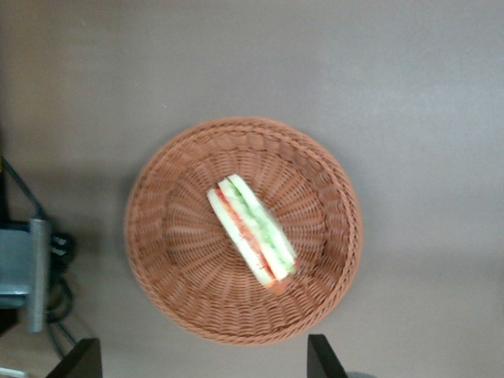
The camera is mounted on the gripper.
Aligning with the sandwich. Lateral correction? Vertical correction? (in centimetres)
right: 1.3; up: 0.3
How much reach is still needed along the approach axis to get level with the sandwich? (in centimetres) Leave out the unit.
23.4
My fingers vs the round reddish-brown woven basket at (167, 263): how far apart, left to right? (in centimetres)
left: 10.2
What's the forward offset of the round reddish-brown woven basket from the fingertips along the tool axis? (in centimetres) Leave out the unit.
31.9
